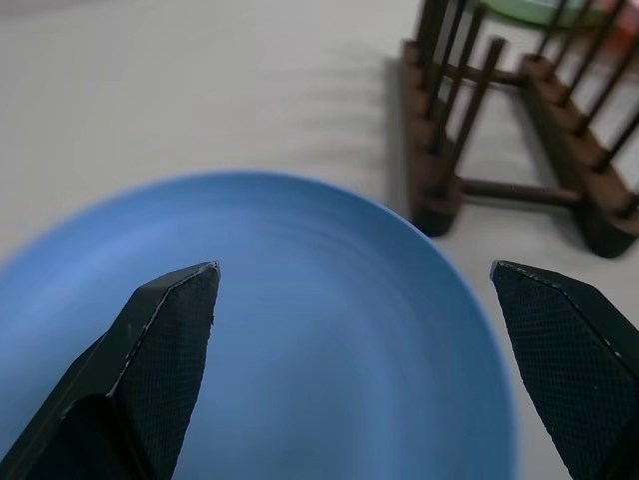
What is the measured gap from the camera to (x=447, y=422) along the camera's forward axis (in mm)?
134

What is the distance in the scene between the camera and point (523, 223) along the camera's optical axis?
21.7cm

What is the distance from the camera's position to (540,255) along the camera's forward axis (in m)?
0.20

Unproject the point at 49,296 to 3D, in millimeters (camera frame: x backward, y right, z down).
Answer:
(-151, -105, 22)

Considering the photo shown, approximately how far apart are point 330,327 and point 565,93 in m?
0.24

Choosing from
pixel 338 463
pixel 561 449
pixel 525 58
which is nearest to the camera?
pixel 561 449

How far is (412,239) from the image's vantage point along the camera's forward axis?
16.7 centimetres

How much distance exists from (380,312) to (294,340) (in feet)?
0.13

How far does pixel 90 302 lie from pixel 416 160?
0.17m

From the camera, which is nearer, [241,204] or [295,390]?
[295,390]

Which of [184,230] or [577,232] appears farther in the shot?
[577,232]

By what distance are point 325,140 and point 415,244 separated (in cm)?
10.9

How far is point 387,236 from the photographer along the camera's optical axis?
173 mm

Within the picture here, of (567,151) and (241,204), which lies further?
(567,151)

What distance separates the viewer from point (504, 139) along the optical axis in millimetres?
273

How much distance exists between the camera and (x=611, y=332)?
65 millimetres

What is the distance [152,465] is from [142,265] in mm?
119

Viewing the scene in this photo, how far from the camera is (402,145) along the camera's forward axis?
0.26m

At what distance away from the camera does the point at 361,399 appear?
14.0 cm

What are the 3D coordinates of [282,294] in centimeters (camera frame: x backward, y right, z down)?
(-16.5, -1.6, 2.2)

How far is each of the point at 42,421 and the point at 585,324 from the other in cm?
8.6

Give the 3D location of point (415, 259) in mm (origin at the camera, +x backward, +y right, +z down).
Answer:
(-166, 40, 8)

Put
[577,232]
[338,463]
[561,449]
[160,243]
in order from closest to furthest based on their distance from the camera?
[561,449] < [338,463] < [160,243] < [577,232]
